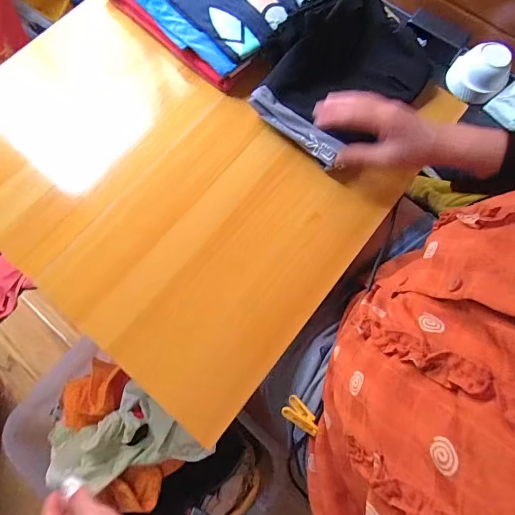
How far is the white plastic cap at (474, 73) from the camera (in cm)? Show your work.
Opposite edges: (446, 74), (510, 74)
Physical size ≈ 13.7 cm
Size in pixels = 510 − 446 = 64 px
Focal length ≈ 370 px
Distance = focal length × physical size ÷ size in pixels = 370 × 13.7 ÷ 64 = 79.2 cm
